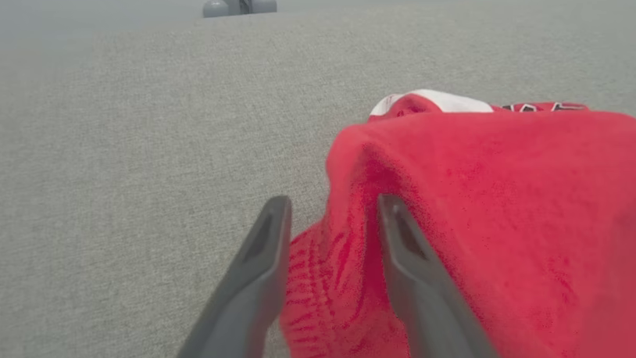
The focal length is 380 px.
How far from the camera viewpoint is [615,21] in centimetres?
41.1

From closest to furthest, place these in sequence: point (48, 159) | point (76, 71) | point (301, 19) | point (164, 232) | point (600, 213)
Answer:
point (600, 213) < point (164, 232) < point (48, 159) < point (76, 71) < point (301, 19)

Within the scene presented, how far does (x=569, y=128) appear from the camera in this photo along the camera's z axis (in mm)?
160

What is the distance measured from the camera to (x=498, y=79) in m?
0.299

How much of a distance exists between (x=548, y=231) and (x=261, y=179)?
14.2 centimetres

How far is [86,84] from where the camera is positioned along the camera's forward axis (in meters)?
0.262

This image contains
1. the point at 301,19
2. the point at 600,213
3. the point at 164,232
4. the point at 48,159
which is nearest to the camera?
the point at 600,213

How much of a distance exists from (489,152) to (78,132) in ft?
0.740

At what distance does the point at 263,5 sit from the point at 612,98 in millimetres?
507

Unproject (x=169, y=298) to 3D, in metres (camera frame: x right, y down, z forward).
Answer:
(-0.065, 0.053, 0.172)

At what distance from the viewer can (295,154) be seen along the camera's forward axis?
229 millimetres

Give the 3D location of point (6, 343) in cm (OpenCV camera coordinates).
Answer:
(-12.6, 6.7, 15.7)

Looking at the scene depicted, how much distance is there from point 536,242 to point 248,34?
0.898ft

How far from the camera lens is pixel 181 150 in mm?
225

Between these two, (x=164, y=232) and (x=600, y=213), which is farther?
(x=164, y=232)

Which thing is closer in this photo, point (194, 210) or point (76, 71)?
point (194, 210)

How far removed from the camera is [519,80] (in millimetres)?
300

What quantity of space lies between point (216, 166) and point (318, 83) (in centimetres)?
10.1

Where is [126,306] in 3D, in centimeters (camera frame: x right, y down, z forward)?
(-8.3, 5.5, 16.9)

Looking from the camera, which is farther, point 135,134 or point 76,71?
point 76,71

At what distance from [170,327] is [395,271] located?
12.2 centimetres

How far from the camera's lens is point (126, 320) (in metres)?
0.165

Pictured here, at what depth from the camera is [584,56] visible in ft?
1.120
